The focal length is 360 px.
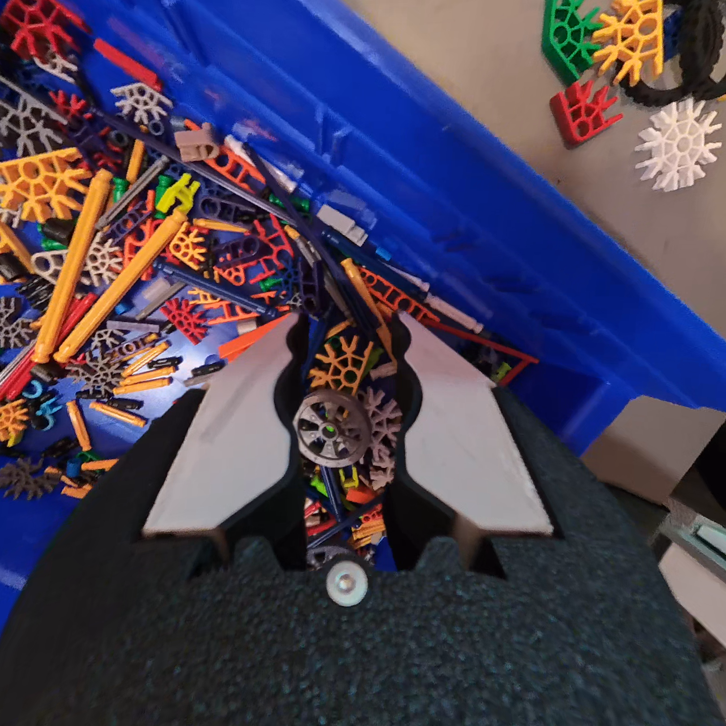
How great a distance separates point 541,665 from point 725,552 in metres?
2.045

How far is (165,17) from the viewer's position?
0.285 feet

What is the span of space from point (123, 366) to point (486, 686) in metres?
0.181

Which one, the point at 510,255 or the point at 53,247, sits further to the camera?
the point at 53,247

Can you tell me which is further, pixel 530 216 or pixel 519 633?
pixel 530 216

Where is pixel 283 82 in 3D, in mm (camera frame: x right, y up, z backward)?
(-20, 69, -86)

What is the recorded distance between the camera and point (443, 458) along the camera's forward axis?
0.249ft

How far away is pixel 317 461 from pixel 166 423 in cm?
9.8

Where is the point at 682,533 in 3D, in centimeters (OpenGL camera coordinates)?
(125.3, -66.5, -147.7)

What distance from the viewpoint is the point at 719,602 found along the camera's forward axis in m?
1.303

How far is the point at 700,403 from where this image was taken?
115 millimetres

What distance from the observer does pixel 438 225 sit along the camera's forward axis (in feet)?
0.358

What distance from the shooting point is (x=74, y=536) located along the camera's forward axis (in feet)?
0.198

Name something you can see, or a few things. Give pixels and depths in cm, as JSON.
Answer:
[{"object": "grey wheel hub", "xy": [333, 431], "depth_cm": 17.0}, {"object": "blue bin", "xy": [389, 118], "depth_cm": 7.6}, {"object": "orange connector", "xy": [341, 364], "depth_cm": 16.8}]

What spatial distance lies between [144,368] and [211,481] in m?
0.127

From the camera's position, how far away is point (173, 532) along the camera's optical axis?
62 millimetres

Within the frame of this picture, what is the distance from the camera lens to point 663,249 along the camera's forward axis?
7.39 inches

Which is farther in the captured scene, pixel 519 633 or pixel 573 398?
pixel 573 398
